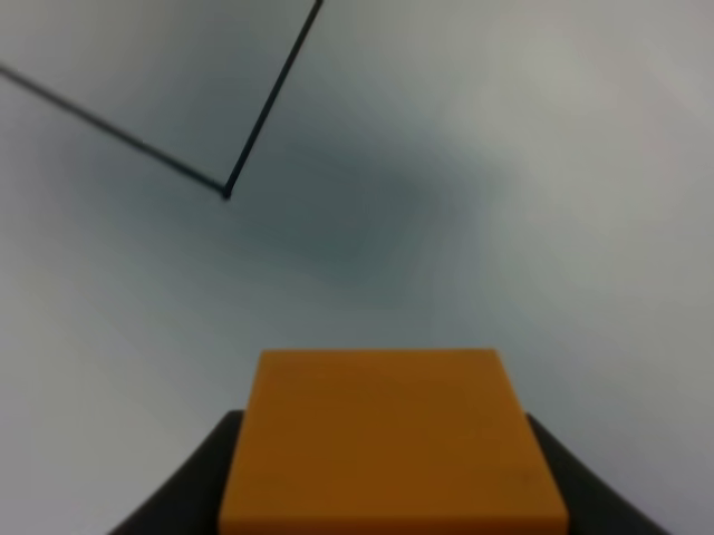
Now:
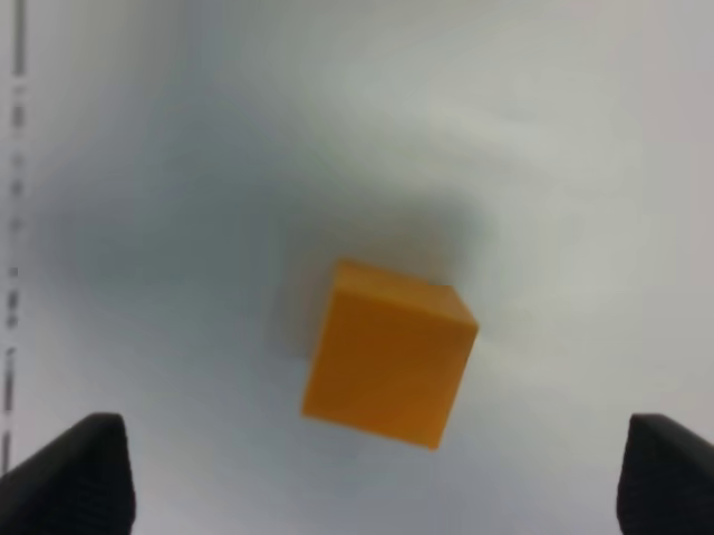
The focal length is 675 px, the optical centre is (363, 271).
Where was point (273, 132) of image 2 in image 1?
out of view
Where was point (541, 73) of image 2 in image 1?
out of view
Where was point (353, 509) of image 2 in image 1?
[633, 230]
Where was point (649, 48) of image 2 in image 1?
out of view
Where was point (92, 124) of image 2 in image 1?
out of view
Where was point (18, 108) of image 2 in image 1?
out of view
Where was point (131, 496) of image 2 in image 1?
on the gripper
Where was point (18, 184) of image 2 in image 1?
out of view
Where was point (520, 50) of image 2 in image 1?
out of view
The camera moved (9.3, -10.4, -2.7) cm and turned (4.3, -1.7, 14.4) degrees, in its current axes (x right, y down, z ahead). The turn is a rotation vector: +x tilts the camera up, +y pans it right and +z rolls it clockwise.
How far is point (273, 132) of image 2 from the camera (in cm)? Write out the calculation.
Same point in image 1: out of view, so can't triangulate
Estimated depth ≈ 21.6 cm
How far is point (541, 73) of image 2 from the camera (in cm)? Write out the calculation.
Same point in image 1: out of view, so can't triangulate
Estimated depth ≈ 21.3 cm
